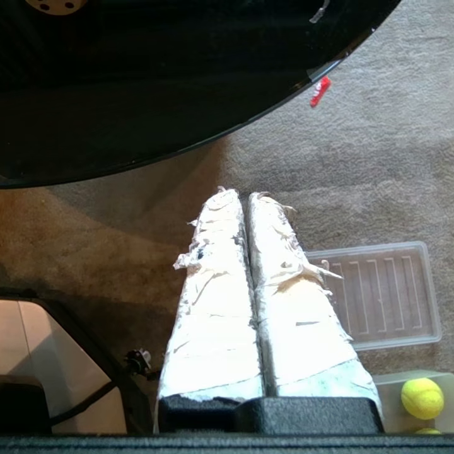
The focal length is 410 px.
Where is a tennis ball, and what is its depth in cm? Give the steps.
Pixel: (422, 398)
Edges: (422, 378), (422, 420)
Apparent size = 420 - 378 = 42 px
True size ≈ 6.8 cm
Depth = focal length × true size / apparent size = 410 × 6.8 / 42 = 66.4 cm
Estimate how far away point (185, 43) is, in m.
0.344
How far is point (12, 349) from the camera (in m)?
0.475
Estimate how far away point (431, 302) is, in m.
0.728
